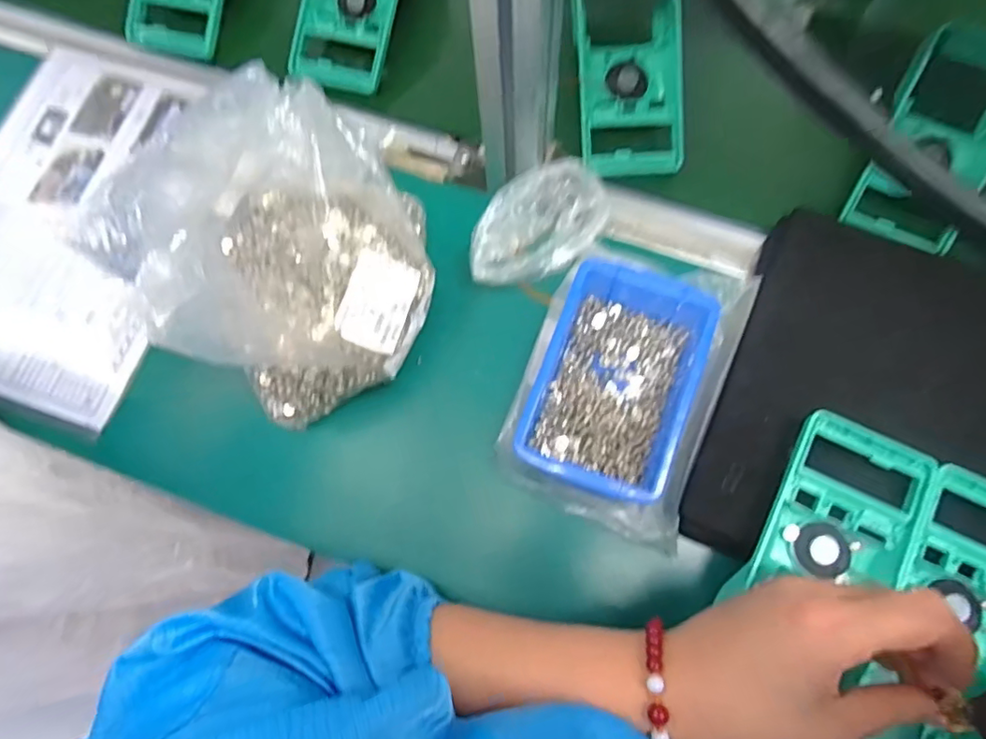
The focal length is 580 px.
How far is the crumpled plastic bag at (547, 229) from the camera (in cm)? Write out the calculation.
Edge pixels: (477, 222), (606, 221)
Actual span ≈ 9.6 cm
Apparent span = sqrt((606 - 477)^2 + (222 - 221)^2) = 129 px
Depth = focal length * actual span / apparent span = 580 * 9.6 / 129 = 43.2 cm
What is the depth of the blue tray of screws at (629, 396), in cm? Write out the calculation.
Edge pixels: (654, 271), (576, 489)
Actual span ≈ 15.8 cm
Apparent span = sqrt((654 - 576)^2 + (489 - 271)^2) = 232 px
Depth = focal length * actual span / apparent span = 580 * 15.8 / 232 = 39.5 cm
